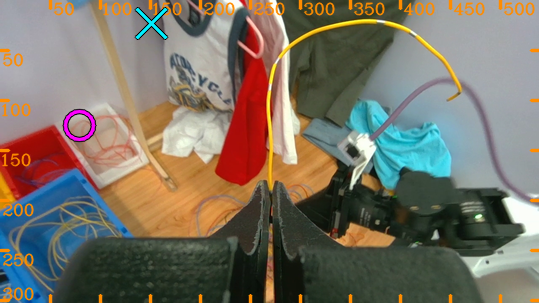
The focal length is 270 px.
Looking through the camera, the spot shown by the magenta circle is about 648 millimeters away.
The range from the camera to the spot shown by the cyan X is 624 millimeters.
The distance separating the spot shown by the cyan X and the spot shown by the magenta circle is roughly 295 millimeters.
